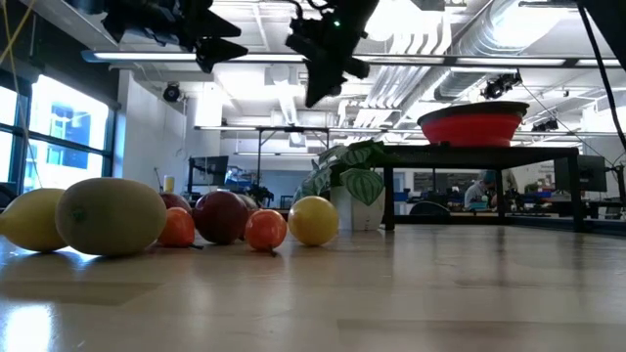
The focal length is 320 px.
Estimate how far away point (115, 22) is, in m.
0.50
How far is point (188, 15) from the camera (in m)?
0.45
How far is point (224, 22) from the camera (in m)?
0.48
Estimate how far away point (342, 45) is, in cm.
48.1
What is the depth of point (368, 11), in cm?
46.6
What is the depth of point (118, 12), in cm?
49.3
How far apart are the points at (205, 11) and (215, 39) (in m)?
0.08
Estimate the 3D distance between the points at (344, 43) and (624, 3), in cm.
34.2
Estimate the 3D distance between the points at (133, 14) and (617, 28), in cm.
66.7
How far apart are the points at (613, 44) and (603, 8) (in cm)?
4.8
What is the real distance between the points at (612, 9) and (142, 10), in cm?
64.2
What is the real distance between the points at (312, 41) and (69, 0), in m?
0.38
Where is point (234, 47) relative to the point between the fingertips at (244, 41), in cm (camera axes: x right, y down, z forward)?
-2.2, -0.1, 2.7
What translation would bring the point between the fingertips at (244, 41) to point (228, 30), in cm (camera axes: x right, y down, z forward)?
-1.6, -0.2, -3.3
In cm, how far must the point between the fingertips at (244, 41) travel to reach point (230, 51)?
3.9
